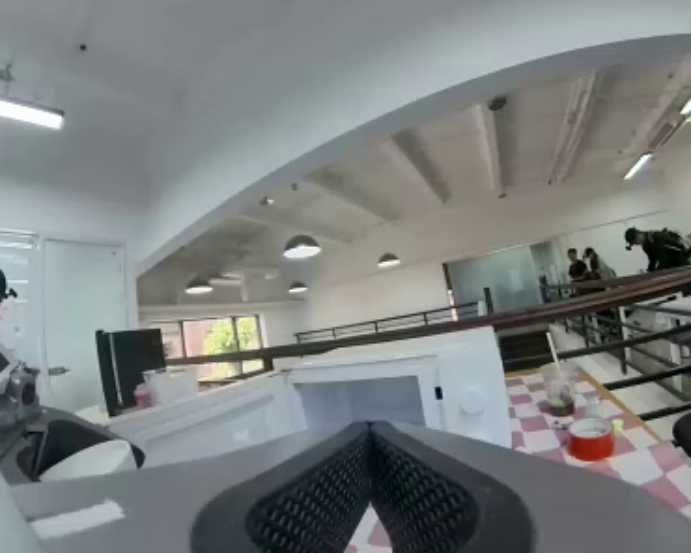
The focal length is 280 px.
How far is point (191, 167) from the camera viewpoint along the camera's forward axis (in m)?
2.490

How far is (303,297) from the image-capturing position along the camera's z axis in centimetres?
549.5

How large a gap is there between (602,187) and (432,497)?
6369 mm

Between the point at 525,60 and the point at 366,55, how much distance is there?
3.154 ft

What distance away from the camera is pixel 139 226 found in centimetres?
305.1

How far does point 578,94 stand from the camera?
2497mm

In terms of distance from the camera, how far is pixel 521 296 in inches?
176.52

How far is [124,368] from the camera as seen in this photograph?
59.03 inches

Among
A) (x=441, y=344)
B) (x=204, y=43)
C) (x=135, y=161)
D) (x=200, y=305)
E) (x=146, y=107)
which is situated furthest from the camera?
(x=200, y=305)

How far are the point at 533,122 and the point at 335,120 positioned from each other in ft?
11.387

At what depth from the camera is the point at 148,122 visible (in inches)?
105.40

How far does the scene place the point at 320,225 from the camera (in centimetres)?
522.7

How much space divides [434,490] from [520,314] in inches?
41.74

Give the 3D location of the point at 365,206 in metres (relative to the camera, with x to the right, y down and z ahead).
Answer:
(0.348, -1.277, 5.051)

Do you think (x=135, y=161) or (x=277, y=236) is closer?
(x=135, y=161)

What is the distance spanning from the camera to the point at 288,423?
0.564 meters

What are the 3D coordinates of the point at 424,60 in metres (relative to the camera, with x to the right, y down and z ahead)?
(0.423, -1.222, 1.327)

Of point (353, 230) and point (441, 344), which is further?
point (353, 230)

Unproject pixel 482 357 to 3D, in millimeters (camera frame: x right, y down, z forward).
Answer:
(203, 122, 382)

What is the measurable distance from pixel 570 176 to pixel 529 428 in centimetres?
577.8

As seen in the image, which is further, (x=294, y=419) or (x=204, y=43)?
(x=204, y=43)

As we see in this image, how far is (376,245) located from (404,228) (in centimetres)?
65.9

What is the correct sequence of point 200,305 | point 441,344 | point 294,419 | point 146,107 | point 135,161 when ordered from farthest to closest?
1. point 200,305
2. point 135,161
3. point 146,107
4. point 294,419
5. point 441,344
